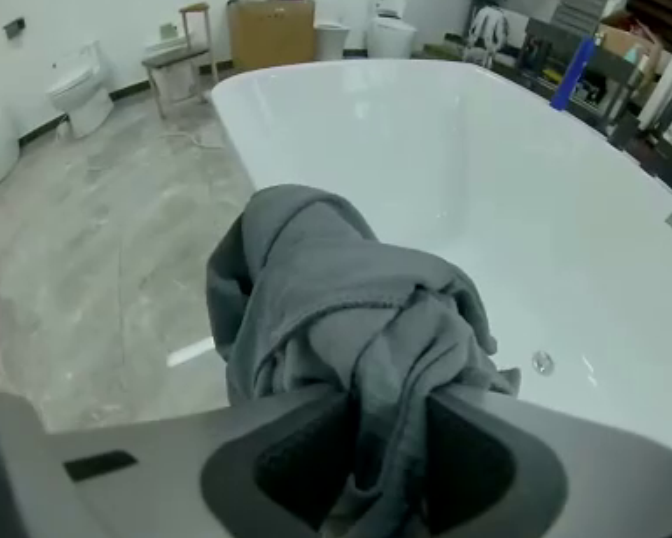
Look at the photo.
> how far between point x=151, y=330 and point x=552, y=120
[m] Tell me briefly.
The distance separating point x=151, y=330 and point x=552, y=120 is roughly 1.316m.
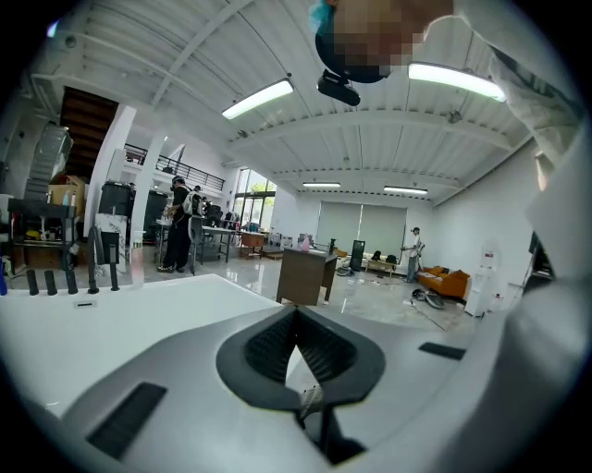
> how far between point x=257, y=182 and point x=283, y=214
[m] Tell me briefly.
The distance separating point x=257, y=182 and point x=283, y=214 is roughly 1.667m.
